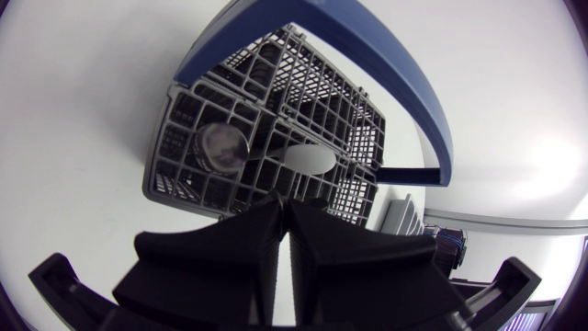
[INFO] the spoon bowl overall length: 1.4 in
